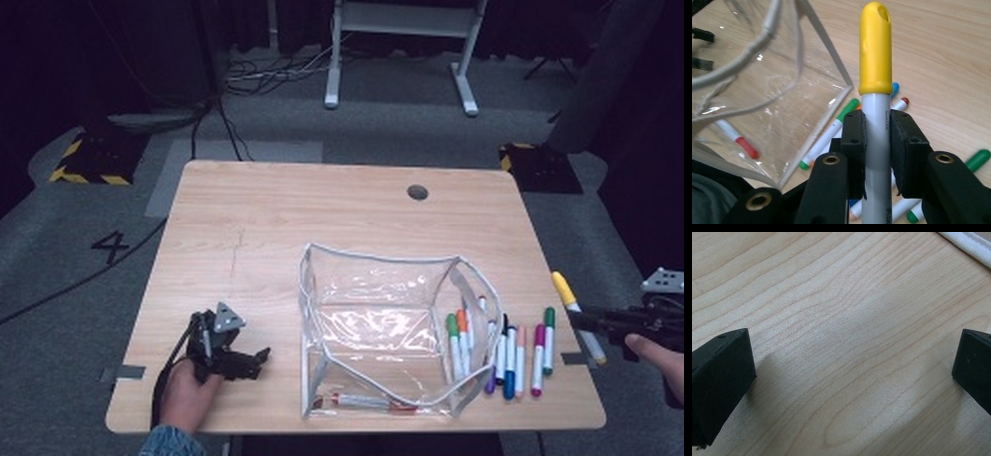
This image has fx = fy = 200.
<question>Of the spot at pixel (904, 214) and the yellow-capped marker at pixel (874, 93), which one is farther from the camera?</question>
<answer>the spot at pixel (904, 214)</answer>
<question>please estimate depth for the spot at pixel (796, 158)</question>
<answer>31.4 centimeters</answer>
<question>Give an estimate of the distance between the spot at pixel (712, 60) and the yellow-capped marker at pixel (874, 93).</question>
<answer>49.6 centimeters</answer>
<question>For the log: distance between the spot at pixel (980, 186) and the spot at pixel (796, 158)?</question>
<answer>28.4 centimeters</answer>
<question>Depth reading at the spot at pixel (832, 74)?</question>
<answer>38.2 centimeters</answer>
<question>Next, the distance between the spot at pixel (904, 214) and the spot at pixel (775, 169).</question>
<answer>19.5 centimeters</answer>
